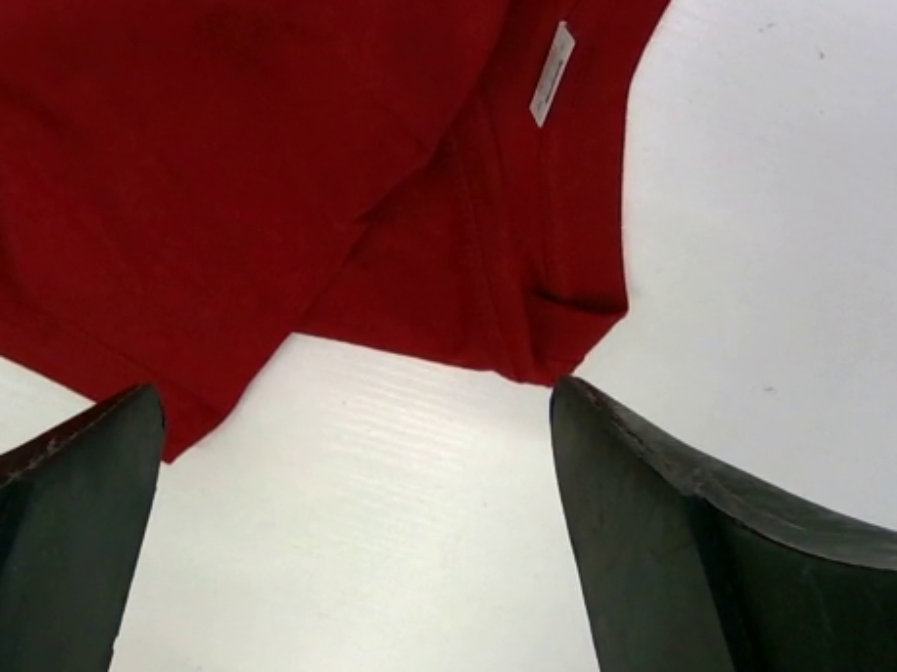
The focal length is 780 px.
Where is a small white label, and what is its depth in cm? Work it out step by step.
Location: (552, 73)
Opposite edges: (535, 120), (570, 27)
Size in the image = sqrt((570 - 535)^2 + (120 - 27)^2) = 99 px
True size ≈ 2.8 cm
Distance from the camera = focal length * true size / size in the image = 780 * 2.8 / 99 = 22.1 cm
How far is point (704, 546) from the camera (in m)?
0.079
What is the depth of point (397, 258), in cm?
25.8
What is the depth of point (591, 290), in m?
0.263
